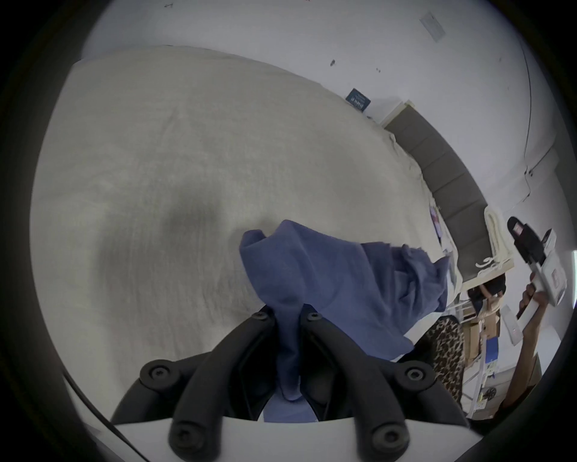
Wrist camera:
Q1. Give the 3D distance separating the spot at (203, 125) and the spot at (262, 225). [inches] Round it.
A1. 6

Q2. Estimate the extra distance from the camera to the spot at (396, 134) compared with the spot at (203, 125). [inches] Round it.
A2. 28

Q3. What is the depth value of the spot at (151, 231), in inches? Round it.
A3. 4

Q4. In this image, which is closer: the spot at (226, 313) or the spot at (208, 121)?
A4. spot at (226, 313)

Q5. I'd like to know which is nearer the camera: the spot at (219, 112) or the spot at (262, 225).
A5. spot at (262, 225)

